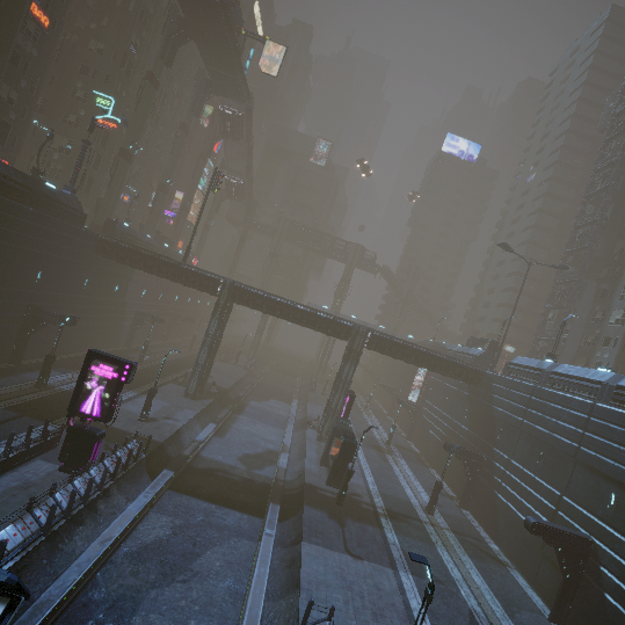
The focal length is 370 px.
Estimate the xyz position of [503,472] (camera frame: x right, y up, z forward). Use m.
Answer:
(14.88, -12.45, 27.45)

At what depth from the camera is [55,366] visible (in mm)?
32745

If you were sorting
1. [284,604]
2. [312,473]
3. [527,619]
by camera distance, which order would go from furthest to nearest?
[312,473] → [527,619] → [284,604]

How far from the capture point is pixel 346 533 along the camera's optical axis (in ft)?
68.1

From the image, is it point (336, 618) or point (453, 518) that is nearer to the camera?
point (336, 618)

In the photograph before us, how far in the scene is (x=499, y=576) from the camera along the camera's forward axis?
2125 cm

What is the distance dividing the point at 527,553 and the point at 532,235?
5777cm

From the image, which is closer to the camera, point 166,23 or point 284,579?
point 284,579

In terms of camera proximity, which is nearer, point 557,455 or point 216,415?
point 557,455

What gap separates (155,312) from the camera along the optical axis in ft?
178

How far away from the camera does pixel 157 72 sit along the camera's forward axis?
145 feet

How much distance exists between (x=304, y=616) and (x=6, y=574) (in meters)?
10.3

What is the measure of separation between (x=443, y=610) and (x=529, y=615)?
5.83 metres

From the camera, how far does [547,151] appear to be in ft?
231

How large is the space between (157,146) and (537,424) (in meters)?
65.4

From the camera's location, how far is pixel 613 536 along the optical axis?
56.9 ft

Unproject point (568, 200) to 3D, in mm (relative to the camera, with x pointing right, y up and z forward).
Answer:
(46495, 20218, 65745)

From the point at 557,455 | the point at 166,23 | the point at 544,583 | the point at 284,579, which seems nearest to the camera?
the point at 284,579

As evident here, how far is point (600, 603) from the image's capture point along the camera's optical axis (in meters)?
16.8

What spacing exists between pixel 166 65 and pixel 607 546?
58.4 m

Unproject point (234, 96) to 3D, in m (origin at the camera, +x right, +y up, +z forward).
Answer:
(-11.19, 31.44, 56.66)

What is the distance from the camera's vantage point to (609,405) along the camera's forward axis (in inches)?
821

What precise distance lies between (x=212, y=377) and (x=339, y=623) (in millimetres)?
36309
